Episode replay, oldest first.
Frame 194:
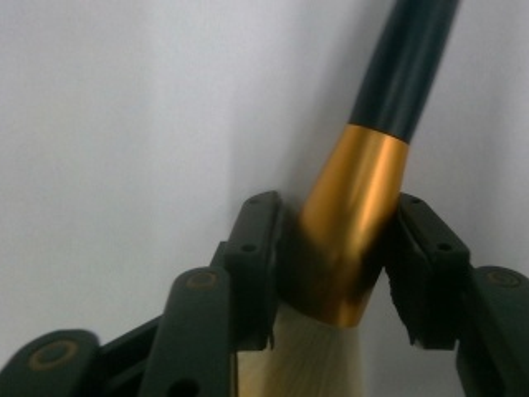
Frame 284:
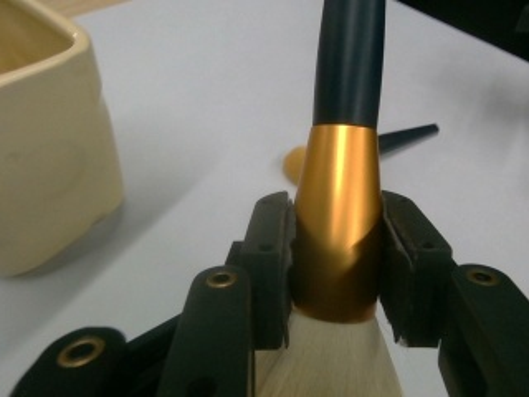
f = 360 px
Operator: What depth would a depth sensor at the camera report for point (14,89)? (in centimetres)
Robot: 13.4cm
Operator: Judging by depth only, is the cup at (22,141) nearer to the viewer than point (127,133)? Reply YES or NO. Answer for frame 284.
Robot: YES
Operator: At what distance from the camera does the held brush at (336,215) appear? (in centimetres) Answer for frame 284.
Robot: 7.8cm
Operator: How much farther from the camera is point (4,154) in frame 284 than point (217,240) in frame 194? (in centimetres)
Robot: 3.4cm
